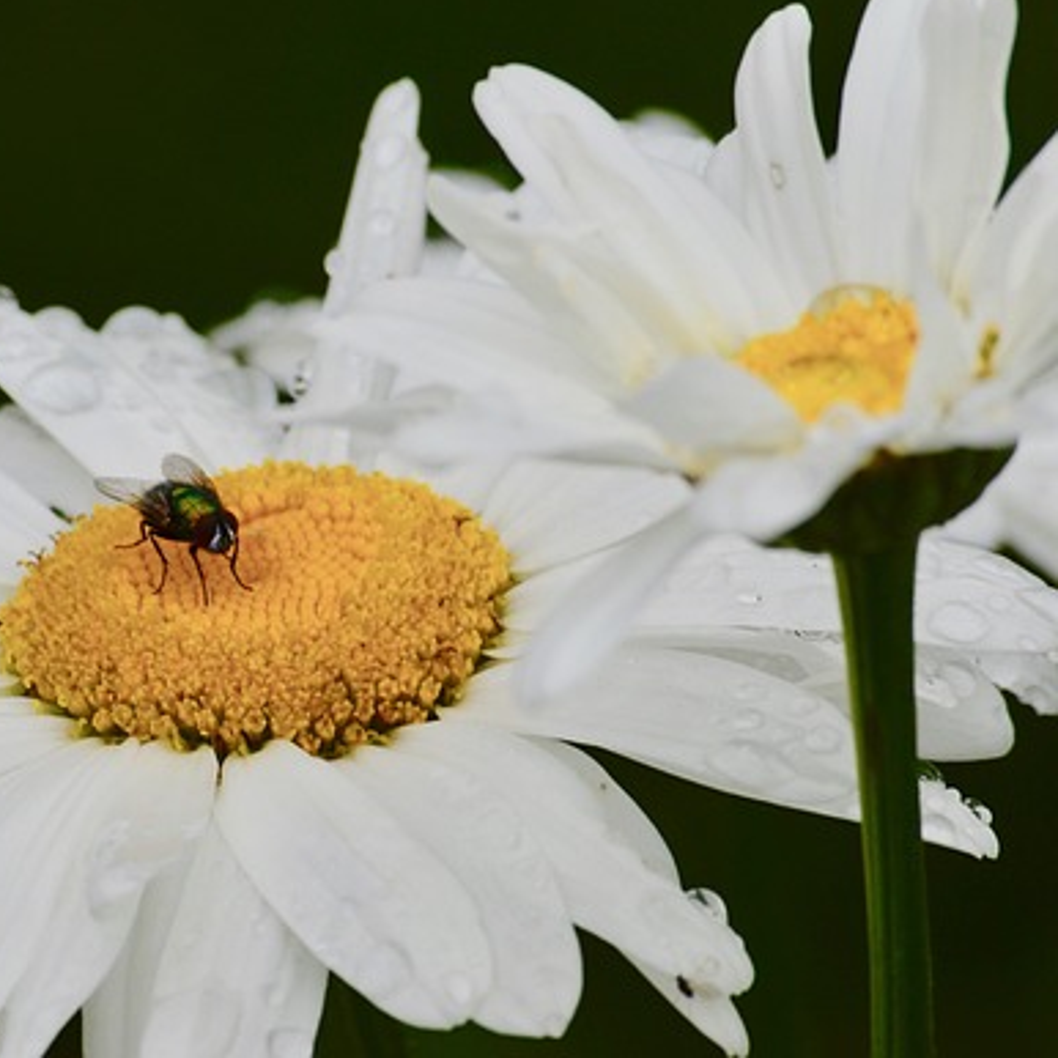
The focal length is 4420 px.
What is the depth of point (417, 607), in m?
0.22
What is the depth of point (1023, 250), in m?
0.19
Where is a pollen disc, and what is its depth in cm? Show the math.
Position in the image: (269, 642)
Endpoints: (1, 648), (505, 582)
Apparent size = √((505 - 1)² + (648 - 582)²) = 508 px
Real size ≈ 2.5 cm
Distance = focal length · real size / apparent size = 4420 · 2.5 / 508 = 21.8 cm
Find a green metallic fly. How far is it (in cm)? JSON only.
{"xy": [179, 516], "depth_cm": 22.2}
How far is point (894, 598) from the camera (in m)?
0.18
